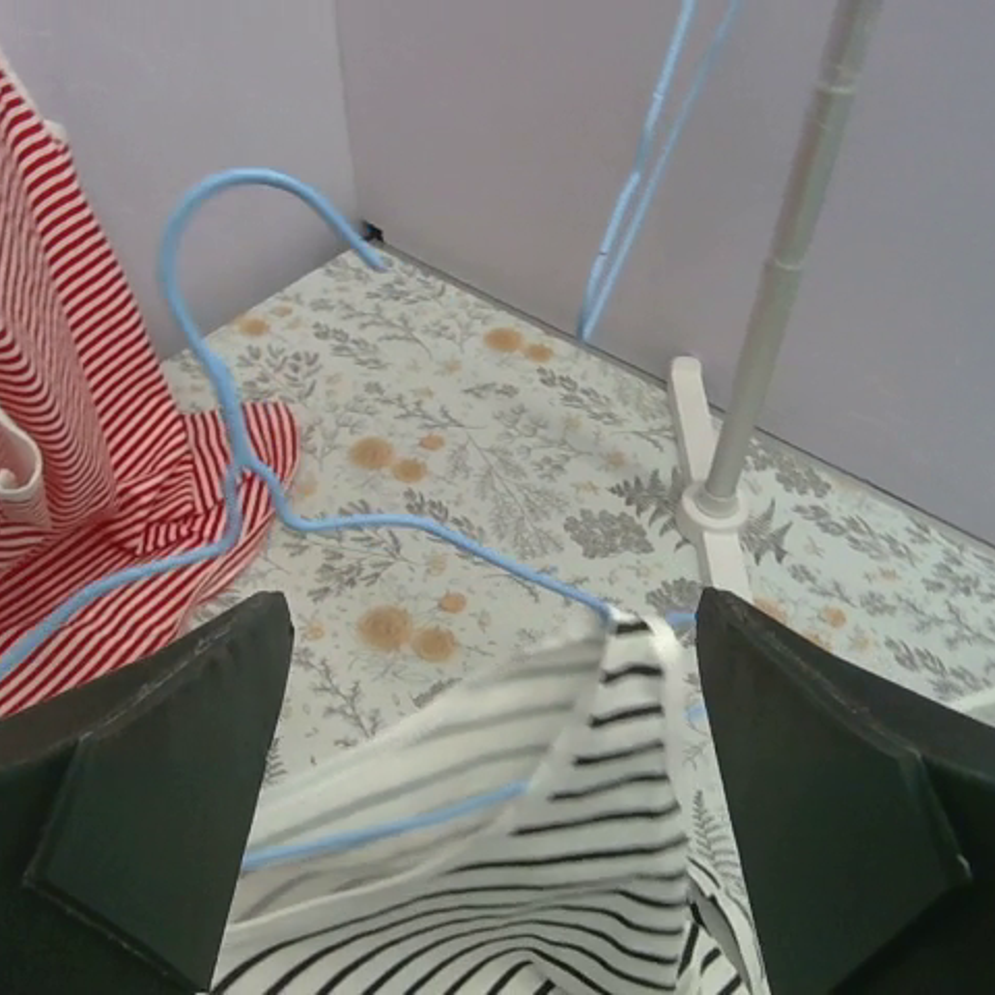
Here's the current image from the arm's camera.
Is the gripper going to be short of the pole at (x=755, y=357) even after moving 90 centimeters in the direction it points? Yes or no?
no
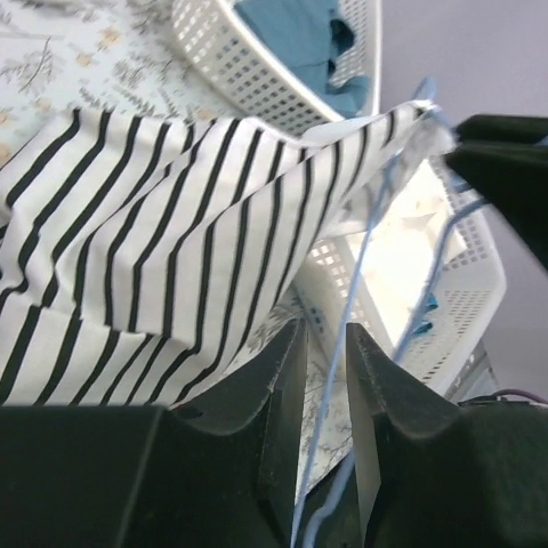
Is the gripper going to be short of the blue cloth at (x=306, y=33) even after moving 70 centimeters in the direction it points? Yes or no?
no
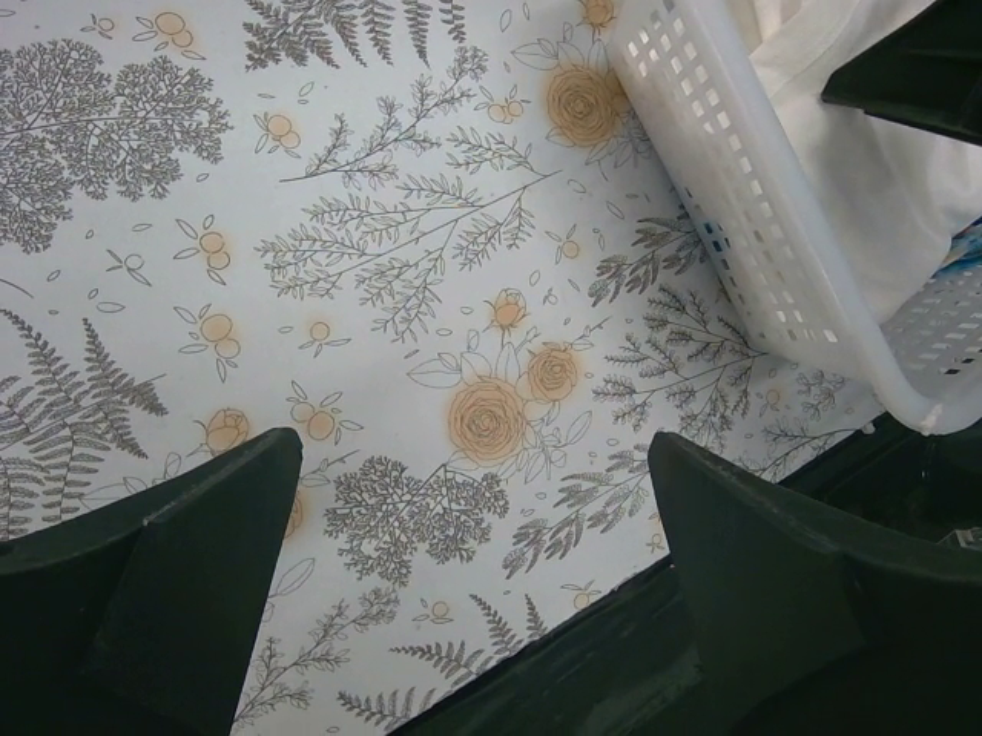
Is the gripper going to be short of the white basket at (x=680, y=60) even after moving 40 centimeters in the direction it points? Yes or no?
no
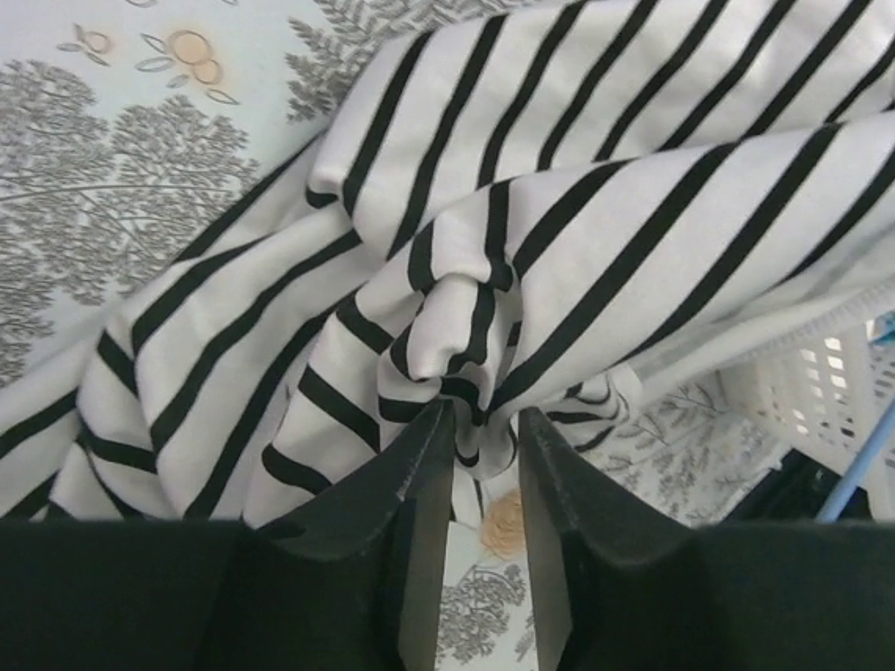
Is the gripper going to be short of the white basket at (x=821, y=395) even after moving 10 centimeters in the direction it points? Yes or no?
no
